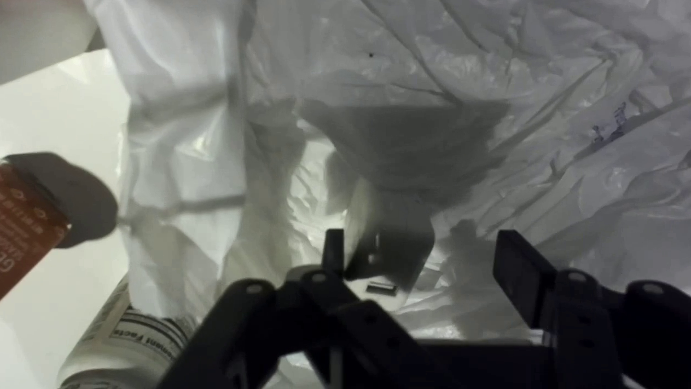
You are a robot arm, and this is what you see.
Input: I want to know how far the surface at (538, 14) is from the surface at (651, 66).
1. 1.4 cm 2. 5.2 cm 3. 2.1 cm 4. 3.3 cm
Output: 2.
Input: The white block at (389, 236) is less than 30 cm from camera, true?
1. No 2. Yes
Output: 2.
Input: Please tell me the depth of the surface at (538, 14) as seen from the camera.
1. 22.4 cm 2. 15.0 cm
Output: 2.
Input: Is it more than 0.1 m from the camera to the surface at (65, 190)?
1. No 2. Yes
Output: 2.
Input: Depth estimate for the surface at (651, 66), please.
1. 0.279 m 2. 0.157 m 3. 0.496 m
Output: 2.
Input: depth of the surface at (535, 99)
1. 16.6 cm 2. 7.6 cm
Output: 1.
